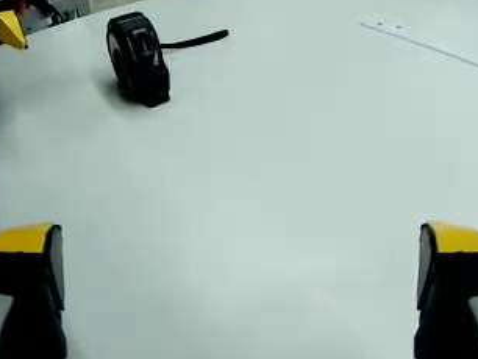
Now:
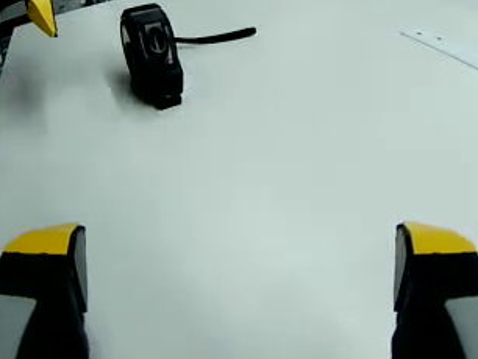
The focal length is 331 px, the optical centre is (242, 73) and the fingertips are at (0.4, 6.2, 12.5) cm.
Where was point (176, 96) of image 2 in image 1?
[166, 94]
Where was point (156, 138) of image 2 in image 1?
[146, 140]
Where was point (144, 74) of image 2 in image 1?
[134, 76]
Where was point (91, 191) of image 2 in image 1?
[86, 194]
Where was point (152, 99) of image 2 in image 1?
[144, 99]
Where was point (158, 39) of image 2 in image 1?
[146, 43]
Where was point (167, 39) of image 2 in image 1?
[154, 43]
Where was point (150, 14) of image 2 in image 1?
[136, 21]
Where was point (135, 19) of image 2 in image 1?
[122, 26]
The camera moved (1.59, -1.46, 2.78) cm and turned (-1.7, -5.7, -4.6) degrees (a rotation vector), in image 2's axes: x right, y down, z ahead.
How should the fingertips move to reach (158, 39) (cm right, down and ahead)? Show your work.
Match in image 1: (146, 43)
Lens distortion: too large to triangulate
Depth by eye ≈ 30.2 cm
Right of the camera ≈ -7.9 cm
Down from the camera ≈ -3.1 cm
From the fingertips = (right, down, depth) - fingertips = (-7.9, -3.1, 30.2) - (0.4, 6.2, 12.5) = (-8.3, -9.3, 17.7) cm
If I closed now, would that point be between the fingertips? no
